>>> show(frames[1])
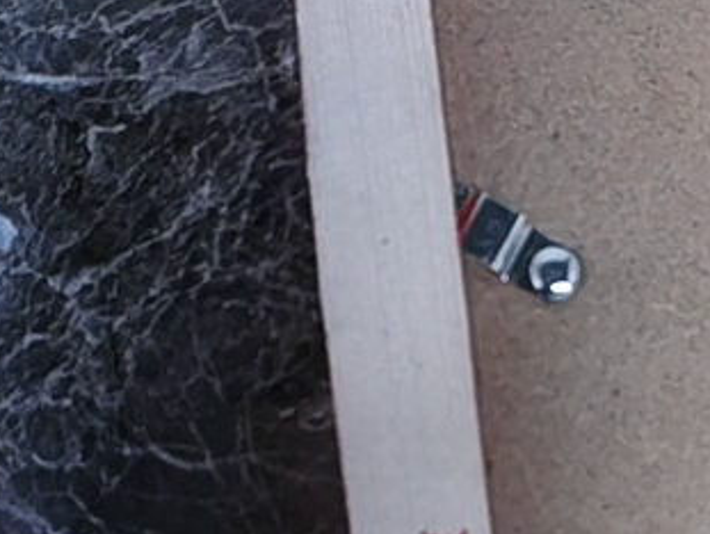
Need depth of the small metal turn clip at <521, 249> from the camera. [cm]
9.9 cm
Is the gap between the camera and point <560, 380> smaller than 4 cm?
no
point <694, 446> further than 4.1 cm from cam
yes
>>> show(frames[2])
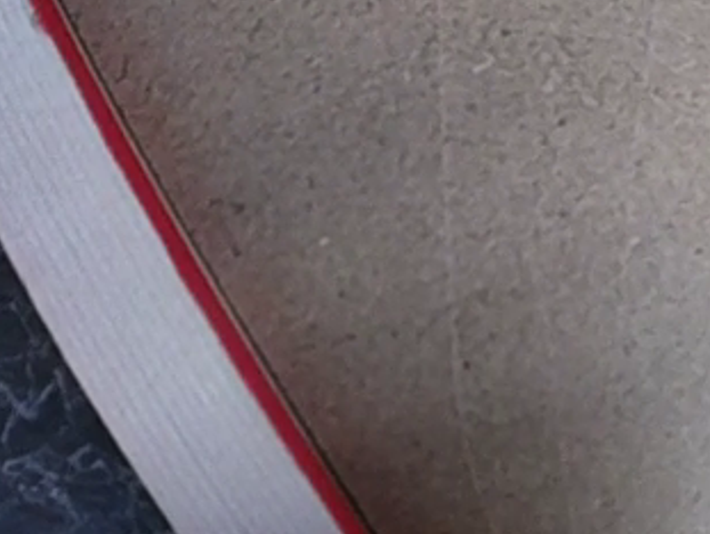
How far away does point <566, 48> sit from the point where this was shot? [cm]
8.0 cm
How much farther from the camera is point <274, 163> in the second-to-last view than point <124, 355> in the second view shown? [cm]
3.0 cm
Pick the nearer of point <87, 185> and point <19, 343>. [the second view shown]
point <87, 185>
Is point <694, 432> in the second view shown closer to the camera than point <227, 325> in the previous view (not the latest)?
yes
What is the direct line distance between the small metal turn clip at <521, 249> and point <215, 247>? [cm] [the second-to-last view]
4.1 cm
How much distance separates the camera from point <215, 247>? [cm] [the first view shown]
10.5 cm
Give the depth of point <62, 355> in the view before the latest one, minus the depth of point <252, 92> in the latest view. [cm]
2.1 cm
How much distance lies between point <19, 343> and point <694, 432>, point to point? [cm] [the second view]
8.5 cm
